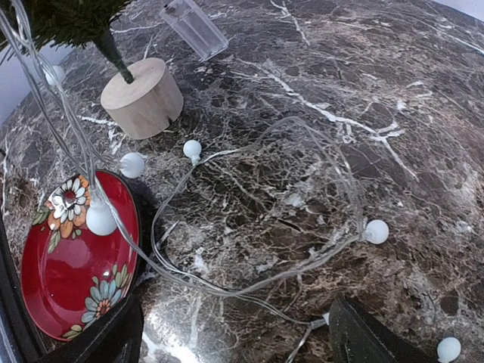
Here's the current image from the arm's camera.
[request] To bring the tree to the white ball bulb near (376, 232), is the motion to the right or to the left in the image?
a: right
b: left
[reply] a
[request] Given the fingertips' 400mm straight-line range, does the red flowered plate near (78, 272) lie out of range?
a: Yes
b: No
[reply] b
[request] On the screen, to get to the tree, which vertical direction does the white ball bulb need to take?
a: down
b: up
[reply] b
